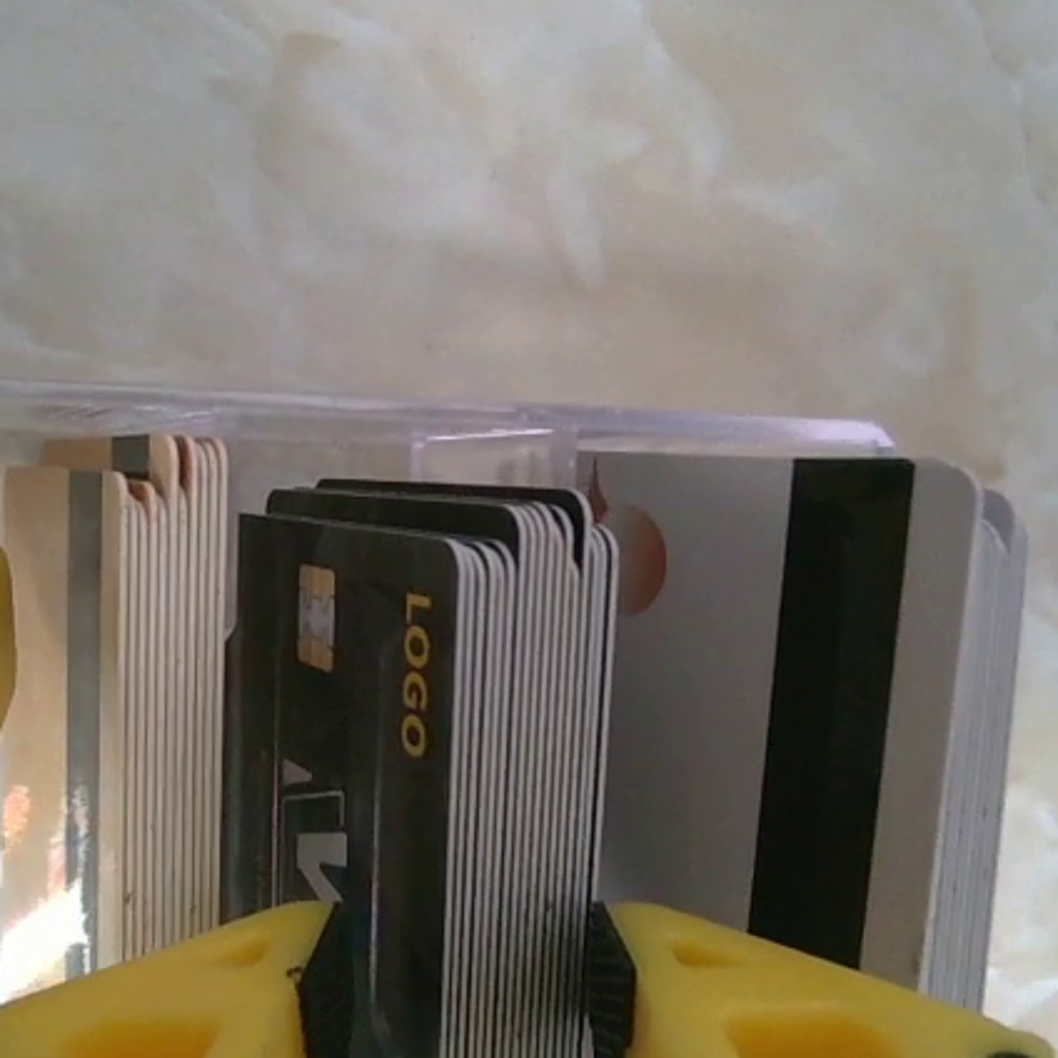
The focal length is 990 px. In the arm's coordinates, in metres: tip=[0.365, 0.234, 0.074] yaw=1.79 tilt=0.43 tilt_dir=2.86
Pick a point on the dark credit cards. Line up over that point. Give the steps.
Dark credit cards: pixel (417, 797)
Going straight down, the gripper lands at: (473, 950)
Error right in the picture ~ -0.007 m
Error up in the picture ~ 0.016 m
Picture right, in the arm's axes = (cos(yaw), sin(yaw)) = (cos(1.79), sin(1.79)) = (-0.217, 0.976)
Picture up, in the arm's axes = (-sin(yaw), cos(yaw)) = (-0.976, -0.217)
Move = error right * picture right + error up * picture up = -0.007 * (-0.217, 0.976) + 0.016 * (-0.976, -0.217) = (-0.014, -0.010) m
Goal = tip + move = (0.365, 0.234) + (-0.014, -0.010) = (0.351, 0.224) m
Distance to move = sqrt((-0.014)**2 + (-0.010)**2) = 0.017 m
Lined up before the move (within 0.02 m)? 0.017 < 0.02, so yes
